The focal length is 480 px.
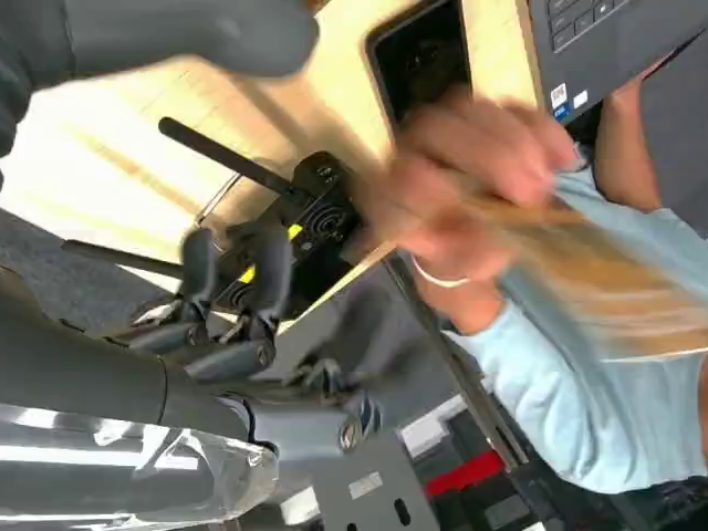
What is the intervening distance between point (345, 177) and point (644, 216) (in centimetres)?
56.6

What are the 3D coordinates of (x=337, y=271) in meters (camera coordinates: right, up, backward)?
(-0.018, -0.006, -0.499)

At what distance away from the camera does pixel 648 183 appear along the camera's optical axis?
761 mm

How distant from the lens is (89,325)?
136.9 cm

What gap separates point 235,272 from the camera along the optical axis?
0.41 meters

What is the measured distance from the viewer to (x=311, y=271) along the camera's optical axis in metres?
0.48

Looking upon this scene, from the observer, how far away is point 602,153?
739mm

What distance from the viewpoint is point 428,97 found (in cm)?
43.0

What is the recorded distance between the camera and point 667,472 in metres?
0.59

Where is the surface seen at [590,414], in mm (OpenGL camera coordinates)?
(280, -178, -589)

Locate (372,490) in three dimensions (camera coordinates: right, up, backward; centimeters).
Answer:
(3.2, -41.0, -87.1)

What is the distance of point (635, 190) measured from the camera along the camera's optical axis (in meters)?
0.76

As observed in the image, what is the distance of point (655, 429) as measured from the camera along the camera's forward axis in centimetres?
59.0
